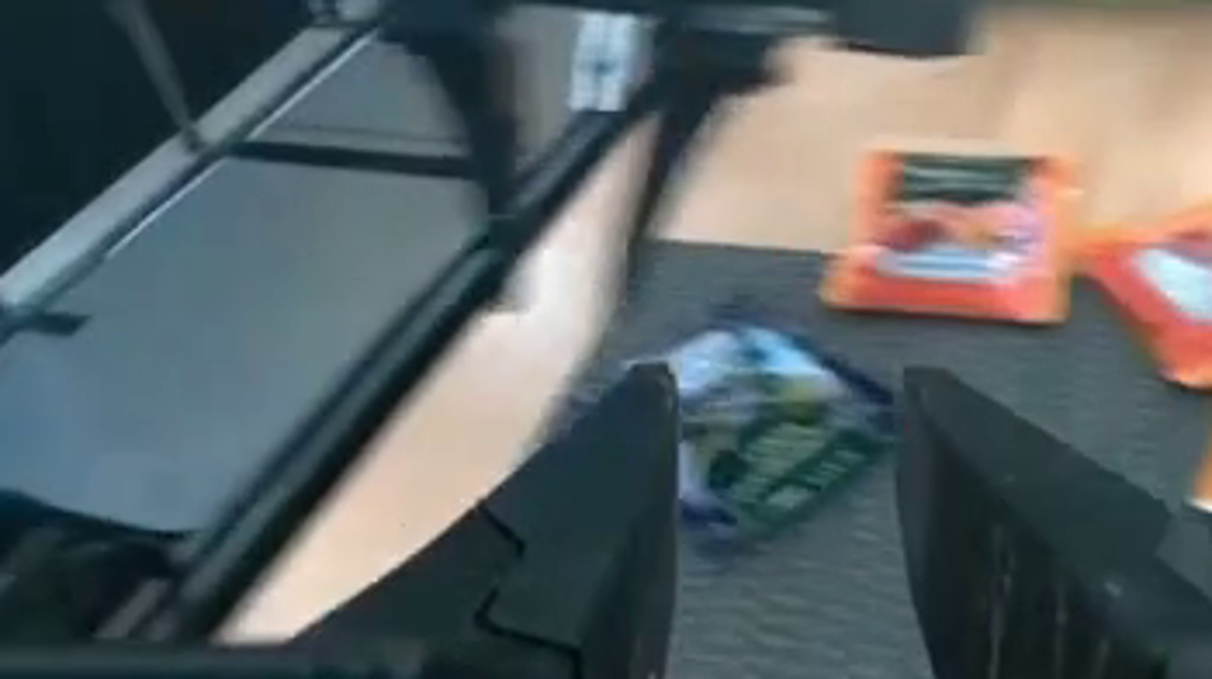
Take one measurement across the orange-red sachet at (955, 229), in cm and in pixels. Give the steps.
Real size: about 6.6 cm
Opposite edges: (855, 222), (1072, 238)
Apparent size = sqrt((1072 - 855)^2 + (238 - 222)^2) = 218 px
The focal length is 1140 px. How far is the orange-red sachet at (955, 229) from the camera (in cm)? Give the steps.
Depth = focal length * real size / apparent size = 1140 * 6.6 / 218 = 34.5 cm
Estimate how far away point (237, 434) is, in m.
1.525
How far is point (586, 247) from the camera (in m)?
0.393
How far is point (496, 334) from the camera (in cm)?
36.4
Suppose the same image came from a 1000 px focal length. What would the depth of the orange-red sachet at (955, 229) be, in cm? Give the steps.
Depth = focal length * real size / apparent size = 1000 * 6.6 / 218 = 30.3 cm
